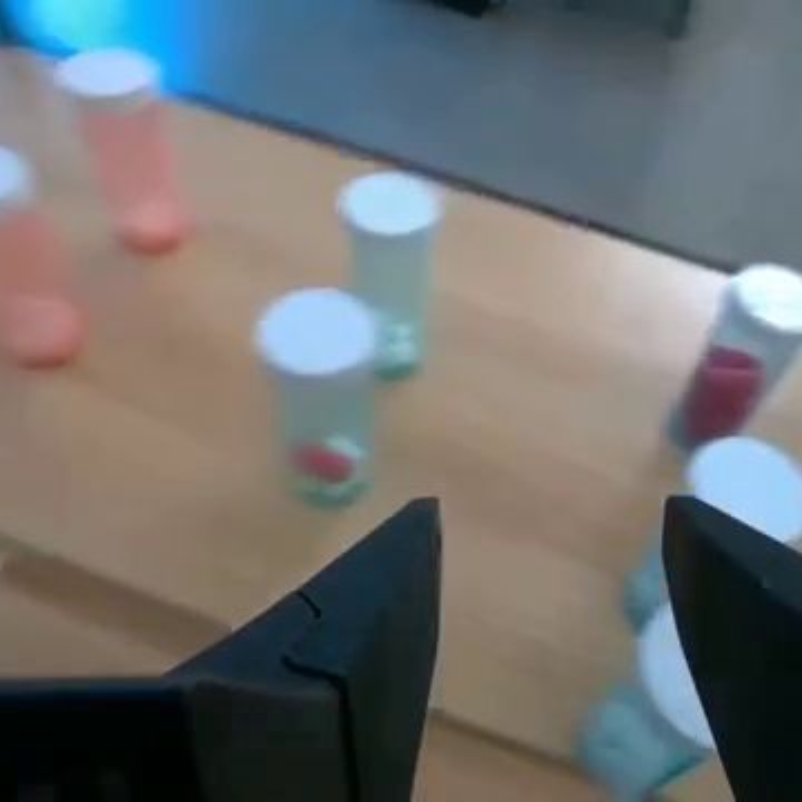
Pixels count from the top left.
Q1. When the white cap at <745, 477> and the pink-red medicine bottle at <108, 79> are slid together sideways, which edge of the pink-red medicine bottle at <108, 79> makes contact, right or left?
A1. right

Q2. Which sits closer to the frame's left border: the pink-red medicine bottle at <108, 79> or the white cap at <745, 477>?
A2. the pink-red medicine bottle

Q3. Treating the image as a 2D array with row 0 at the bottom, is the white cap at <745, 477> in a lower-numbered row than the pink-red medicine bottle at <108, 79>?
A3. yes

